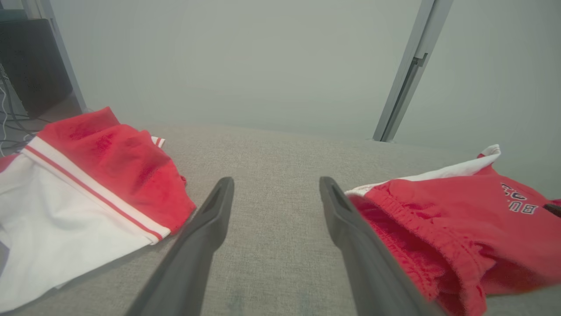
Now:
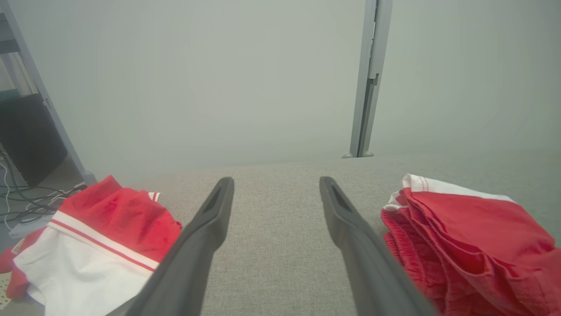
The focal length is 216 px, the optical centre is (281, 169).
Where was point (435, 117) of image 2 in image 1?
[474, 116]
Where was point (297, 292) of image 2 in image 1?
[323, 288]
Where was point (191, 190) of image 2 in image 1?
[201, 144]
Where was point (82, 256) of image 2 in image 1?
[60, 198]
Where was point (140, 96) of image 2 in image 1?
[155, 32]
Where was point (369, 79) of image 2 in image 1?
[415, 58]
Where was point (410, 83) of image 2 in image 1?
[459, 71]
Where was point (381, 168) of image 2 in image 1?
[420, 158]
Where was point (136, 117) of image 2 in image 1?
[148, 56]
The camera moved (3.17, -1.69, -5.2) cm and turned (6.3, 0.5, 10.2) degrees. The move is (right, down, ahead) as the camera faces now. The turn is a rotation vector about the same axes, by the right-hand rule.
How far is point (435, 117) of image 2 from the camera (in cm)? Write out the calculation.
Match in image 1: (474, 116)
Lens distortion: too large to triangulate
Depth: about 69.9 cm
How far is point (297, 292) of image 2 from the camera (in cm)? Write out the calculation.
Match in image 1: (323, 288)
Lens distortion: small
Without the rotation = (323, 288) rotated by (-6.3, -0.5, -10.2) degrees = (348, 311)
Disparity in x = 348 - 297 = 51 px
Pixels from centre = 348 - 281 = 67 px
Depth = (focal length * move right - pixels from centre * move ahead) / disparity = (216 * 3.17 - 67 * (-5.2)) / 51 = (684.72 - (-348.4)) / 51 = 1033.12 / 51 = 20.3 cm
